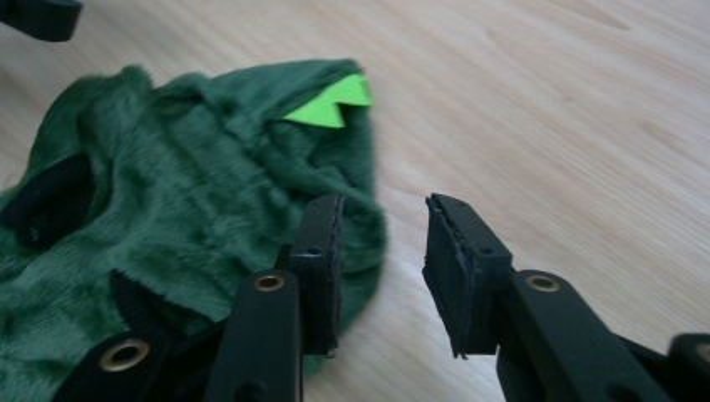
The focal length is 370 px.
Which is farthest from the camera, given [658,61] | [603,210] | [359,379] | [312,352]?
[658,61]

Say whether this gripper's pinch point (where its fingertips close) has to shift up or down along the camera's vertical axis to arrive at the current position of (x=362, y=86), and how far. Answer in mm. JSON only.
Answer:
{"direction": "up", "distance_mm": 58}

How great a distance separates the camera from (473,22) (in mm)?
208

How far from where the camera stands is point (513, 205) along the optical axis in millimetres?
162

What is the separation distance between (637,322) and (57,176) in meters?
0.241

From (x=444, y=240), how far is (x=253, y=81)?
0.132m

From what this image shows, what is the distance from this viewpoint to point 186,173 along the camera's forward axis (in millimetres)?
161

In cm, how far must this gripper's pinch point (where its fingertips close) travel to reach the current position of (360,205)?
3.7

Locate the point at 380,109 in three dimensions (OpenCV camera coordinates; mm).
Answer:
(14, -46, 186)

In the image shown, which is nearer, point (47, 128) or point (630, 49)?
point (47, 128)

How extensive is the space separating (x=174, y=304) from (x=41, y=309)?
58 mm

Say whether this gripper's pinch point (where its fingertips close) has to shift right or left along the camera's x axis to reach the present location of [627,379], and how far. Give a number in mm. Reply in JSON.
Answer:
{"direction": "right", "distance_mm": 27}

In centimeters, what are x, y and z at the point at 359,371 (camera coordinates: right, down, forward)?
(0.2, 6.5, 13.8)

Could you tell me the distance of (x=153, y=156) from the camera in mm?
161

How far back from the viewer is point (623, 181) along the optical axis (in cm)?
16.4

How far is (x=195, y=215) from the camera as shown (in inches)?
6.05

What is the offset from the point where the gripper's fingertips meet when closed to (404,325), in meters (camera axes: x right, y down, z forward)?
(0.011, 0.043, 0.032)

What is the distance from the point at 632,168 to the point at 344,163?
13.3 centimetres

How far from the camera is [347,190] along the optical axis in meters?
0.152

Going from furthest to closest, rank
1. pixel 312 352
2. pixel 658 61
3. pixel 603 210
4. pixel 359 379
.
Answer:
pixel 658 61 > pixel 603 210 > pixel 359 379 > pixel 312 352

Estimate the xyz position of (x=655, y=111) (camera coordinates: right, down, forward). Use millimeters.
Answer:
(148, -44, 178)

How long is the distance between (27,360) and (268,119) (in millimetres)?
123

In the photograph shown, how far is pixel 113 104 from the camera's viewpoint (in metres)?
0.163

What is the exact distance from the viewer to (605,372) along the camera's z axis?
48 millimetres

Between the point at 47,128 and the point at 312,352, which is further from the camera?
the point at 47,128

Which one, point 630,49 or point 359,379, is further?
point 630,49

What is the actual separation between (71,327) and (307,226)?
10.5 centimetres
